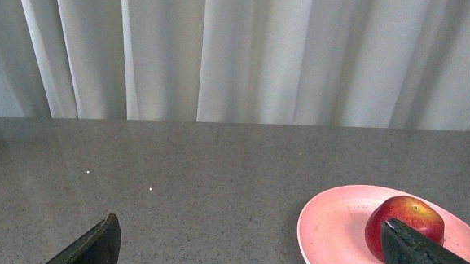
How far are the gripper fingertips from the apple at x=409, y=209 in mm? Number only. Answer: 330
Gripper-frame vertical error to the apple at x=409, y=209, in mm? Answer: 158 down
